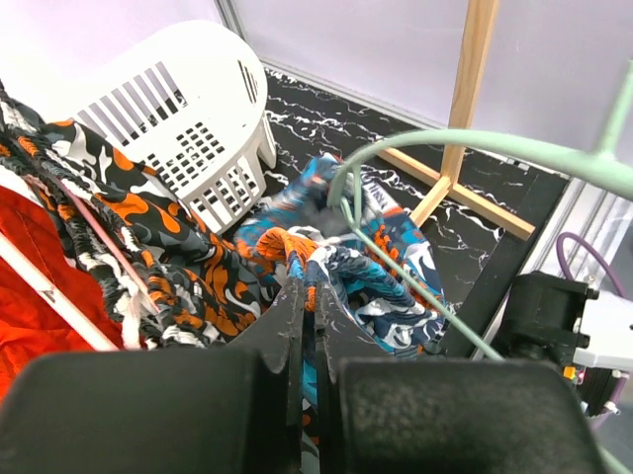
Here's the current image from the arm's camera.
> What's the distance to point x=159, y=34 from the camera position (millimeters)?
637 mm
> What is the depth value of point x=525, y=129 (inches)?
23.6 in
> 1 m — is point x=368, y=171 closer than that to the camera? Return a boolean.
true
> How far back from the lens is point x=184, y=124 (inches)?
29.6 in
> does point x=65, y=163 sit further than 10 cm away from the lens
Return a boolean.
true
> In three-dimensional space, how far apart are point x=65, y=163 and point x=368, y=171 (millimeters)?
476 mm
